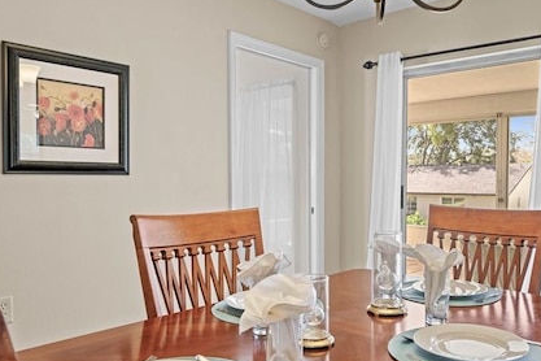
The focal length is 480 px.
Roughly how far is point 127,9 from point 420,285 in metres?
2.02

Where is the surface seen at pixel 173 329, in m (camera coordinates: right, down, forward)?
(-0.25, 0.39, 1.29)

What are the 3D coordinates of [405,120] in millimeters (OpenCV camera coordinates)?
(1024, -456, 3607)

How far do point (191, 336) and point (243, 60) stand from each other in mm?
3211

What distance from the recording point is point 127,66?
8.55 feet

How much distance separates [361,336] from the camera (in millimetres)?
1188

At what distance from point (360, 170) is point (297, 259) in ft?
2.87

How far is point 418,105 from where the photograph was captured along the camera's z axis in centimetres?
358

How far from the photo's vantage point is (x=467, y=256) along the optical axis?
6.35ft

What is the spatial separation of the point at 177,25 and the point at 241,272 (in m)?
1.98

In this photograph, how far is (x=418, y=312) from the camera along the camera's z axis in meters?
1.39

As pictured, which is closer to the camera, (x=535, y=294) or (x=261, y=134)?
(x=535, y=294)

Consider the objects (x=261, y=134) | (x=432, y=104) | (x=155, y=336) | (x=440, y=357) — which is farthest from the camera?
(x=261, y=134)

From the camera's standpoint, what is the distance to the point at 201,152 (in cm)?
295

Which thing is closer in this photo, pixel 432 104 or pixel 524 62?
pixel 524 62

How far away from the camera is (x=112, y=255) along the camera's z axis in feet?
8.34

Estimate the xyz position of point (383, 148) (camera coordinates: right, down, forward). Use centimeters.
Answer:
(83, -23, 349)

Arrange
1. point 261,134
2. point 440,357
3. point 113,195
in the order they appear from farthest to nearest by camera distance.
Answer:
point 261,134
point 113,195
point 440,357

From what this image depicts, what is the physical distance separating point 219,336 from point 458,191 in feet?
8.60

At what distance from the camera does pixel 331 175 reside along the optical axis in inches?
152

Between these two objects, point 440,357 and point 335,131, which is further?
point 335,131

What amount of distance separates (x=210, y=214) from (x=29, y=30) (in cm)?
124

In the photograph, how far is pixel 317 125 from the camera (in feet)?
12.4
